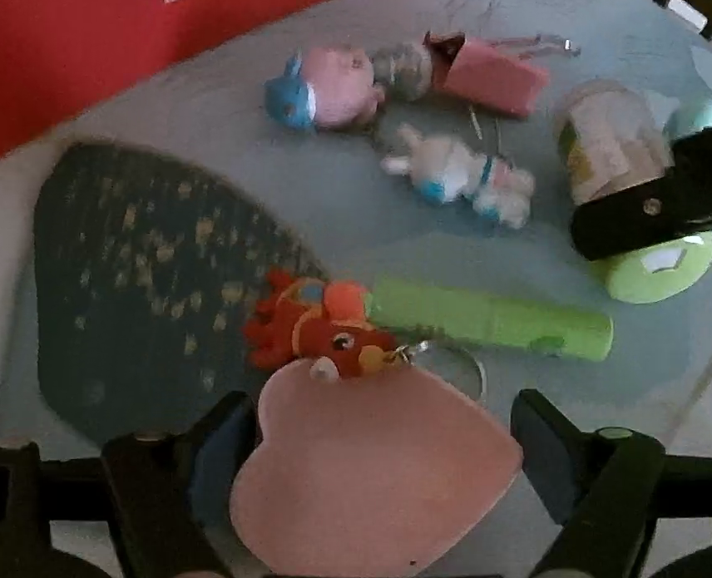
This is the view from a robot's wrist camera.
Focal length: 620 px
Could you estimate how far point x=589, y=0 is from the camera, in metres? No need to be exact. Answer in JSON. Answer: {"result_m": 0.34}
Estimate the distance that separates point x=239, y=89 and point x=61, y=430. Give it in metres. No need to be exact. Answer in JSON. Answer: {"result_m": 0.16}
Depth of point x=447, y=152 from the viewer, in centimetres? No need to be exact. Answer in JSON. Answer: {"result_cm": 23}
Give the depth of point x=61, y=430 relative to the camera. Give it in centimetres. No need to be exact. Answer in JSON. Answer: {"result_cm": 17}
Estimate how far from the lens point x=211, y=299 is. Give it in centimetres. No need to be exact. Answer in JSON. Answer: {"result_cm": 20}
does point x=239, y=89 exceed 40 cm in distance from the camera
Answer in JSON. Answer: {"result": false}
